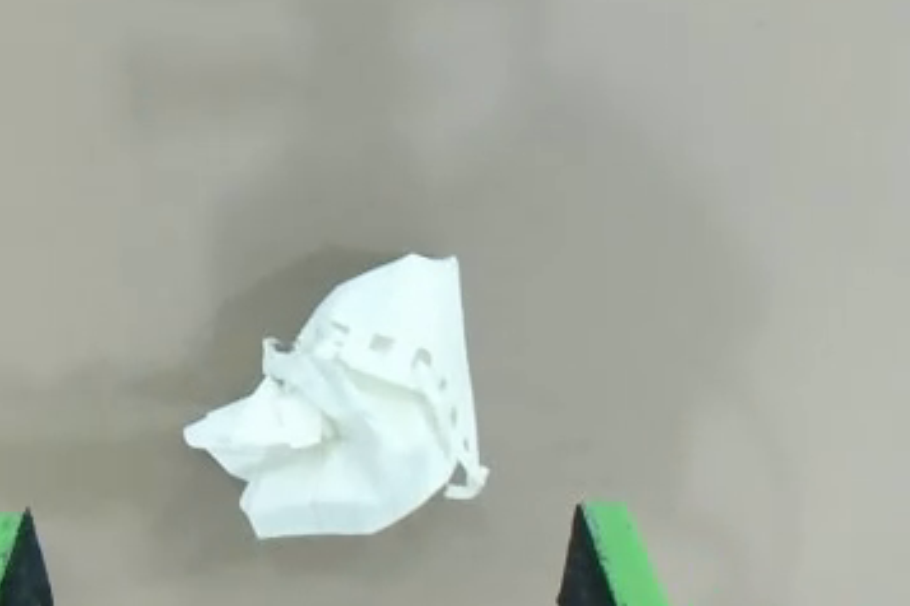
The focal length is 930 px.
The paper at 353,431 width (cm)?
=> 5 centimetres
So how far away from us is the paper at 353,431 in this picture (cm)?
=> 17 centimetres
